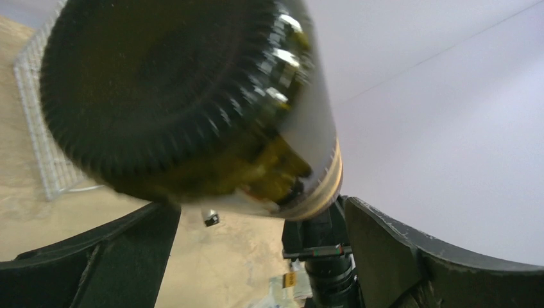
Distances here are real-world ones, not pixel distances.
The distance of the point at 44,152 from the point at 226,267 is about 14.5 inches.
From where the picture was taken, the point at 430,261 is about 2.8 inches away.
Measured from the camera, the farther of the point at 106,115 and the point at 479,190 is the point at 479,190.
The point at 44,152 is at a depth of 13.8 inches.
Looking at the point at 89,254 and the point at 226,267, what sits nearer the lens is the point at 89,254.
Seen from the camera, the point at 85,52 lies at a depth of 2.6 inches.
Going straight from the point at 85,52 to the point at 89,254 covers 2.1 inches.
